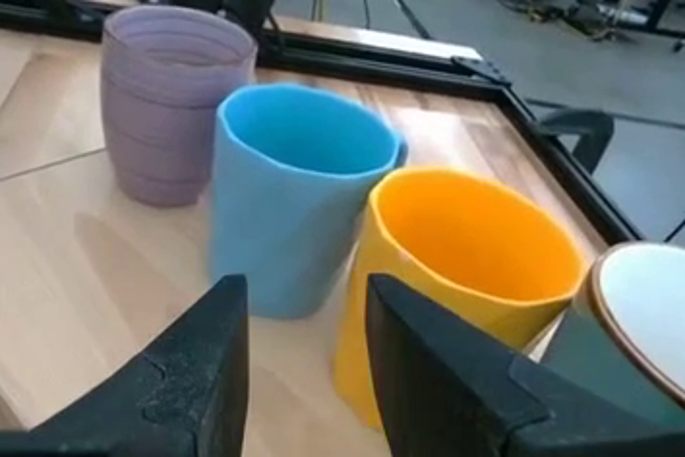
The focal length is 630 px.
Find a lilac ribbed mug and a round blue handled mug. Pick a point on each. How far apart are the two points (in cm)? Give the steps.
Lilac ribbed mug: pixel (175, 91), depth ≈ 32.2 cm
Round blue handled mug: pixel (279, 130), depth ≈ 33.5 cm
Difference across the image ≈ 5.7 cm
Depth difference = 33.5 − 32.2 = 1.3 cm
Straight-line distance = √(difference across the image² + depth difference²) = √(5.7² + 1.3²) = 5.8 cm
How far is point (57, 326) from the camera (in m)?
0.303
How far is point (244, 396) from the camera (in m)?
0.091
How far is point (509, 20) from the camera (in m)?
3.922
